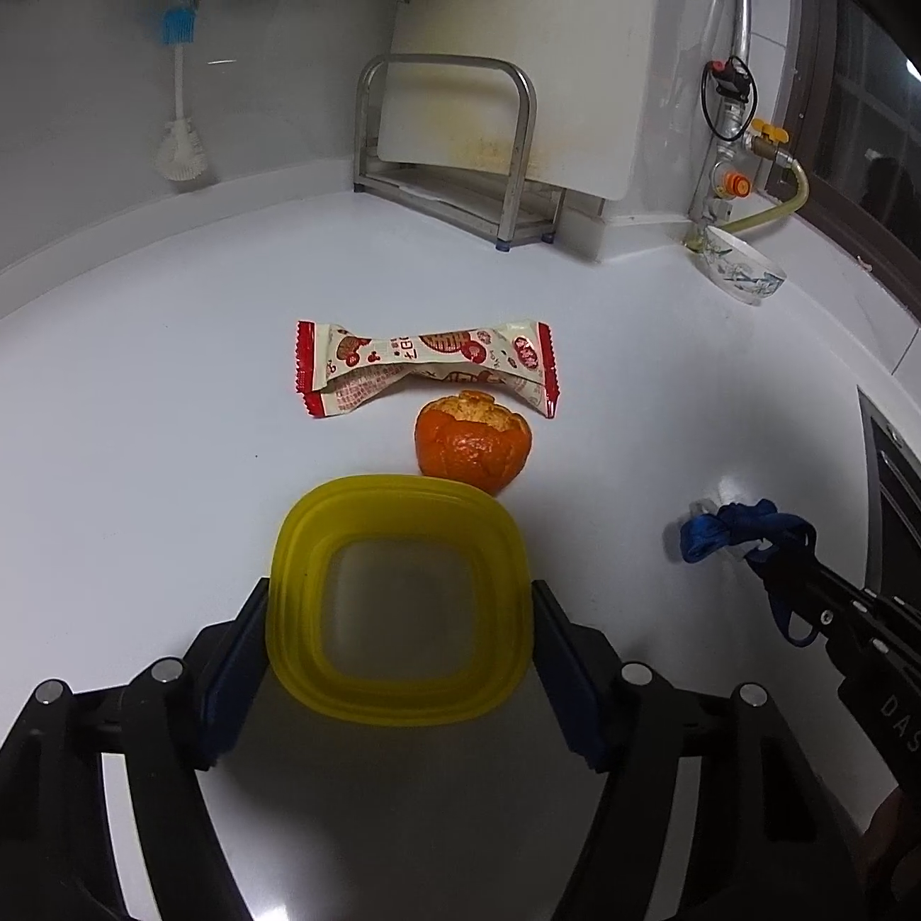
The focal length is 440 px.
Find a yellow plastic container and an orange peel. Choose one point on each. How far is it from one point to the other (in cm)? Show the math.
Yellow plastic container: at (399, 603), depth ≈ 13.6 cm
Orange peel: at (472, 443), depth ≈ 14.5 cm
Gap across the image ≈ 5.7 cm
Depth gap = 14.5 - 13.6 = 0.9 cm
Straight-line distance = √(gap across the image² + depth gap²) = √(5.7² + 0.9²) = 5.8 cm
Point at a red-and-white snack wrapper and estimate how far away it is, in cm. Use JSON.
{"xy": [428, 365], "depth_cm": 16.9}
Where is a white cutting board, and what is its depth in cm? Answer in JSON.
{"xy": [497, 112], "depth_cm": 25.1}
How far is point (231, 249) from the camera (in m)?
0.300
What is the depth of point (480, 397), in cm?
15.9
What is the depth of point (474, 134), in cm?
28.1
